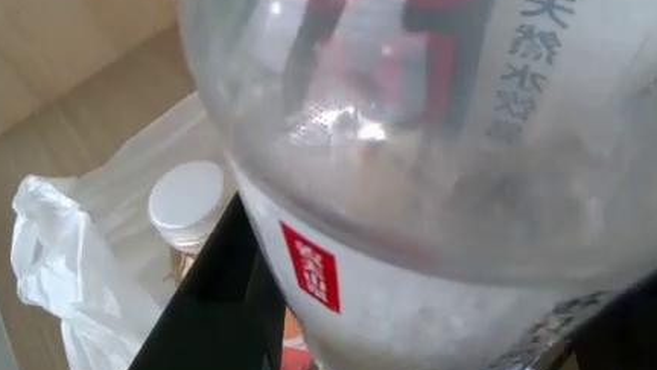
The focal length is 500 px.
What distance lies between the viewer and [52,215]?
30.2 centimetres

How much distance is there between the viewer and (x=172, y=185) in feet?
0.773

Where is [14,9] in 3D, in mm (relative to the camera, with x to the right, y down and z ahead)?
(-349, -196, 580)

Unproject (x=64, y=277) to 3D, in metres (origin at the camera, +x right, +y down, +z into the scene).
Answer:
(-0.144, 0.051, 0.286)

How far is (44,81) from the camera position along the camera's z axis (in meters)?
0.639

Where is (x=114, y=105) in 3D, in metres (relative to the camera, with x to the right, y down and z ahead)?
(-0.257, -0.096, 0.623)

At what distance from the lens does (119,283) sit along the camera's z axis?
0.943ft

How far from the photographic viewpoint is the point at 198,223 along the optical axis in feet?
0.729

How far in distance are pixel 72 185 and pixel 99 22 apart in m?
0.344

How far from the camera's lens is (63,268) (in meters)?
0.287

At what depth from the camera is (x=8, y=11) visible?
1.895 ft

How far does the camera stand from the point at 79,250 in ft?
0.946

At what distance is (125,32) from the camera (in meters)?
0.658
